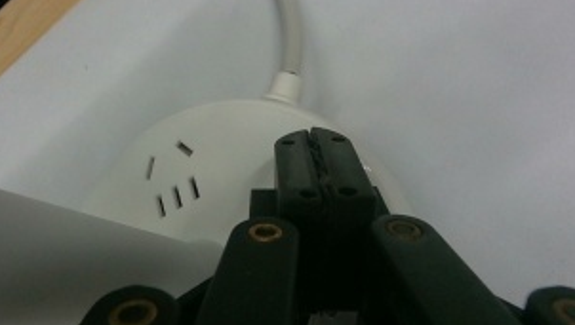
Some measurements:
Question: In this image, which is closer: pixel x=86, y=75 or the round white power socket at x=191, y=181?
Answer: The round white power socket at x=191, y=181.

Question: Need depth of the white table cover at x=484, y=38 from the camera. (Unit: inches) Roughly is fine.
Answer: 5 in.

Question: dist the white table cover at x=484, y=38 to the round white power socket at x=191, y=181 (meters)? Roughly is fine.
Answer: 0.11 m.

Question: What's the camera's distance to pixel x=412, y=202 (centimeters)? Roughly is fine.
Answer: 13 cm.

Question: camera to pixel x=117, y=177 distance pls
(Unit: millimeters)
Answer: 142 mm.

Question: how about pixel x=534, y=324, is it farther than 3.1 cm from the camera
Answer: Yes.

